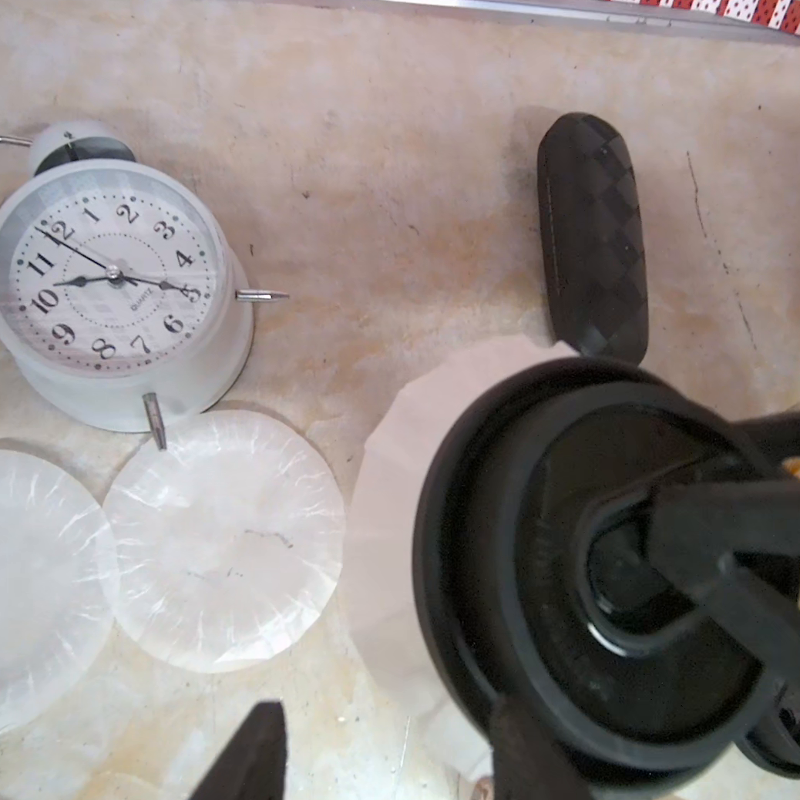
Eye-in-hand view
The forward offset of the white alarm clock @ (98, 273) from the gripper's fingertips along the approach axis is 0.180m.
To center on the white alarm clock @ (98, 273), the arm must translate left.
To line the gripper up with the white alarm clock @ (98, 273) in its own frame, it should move 0.131m to the left and 0.042m up.
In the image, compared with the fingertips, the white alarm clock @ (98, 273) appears higher.
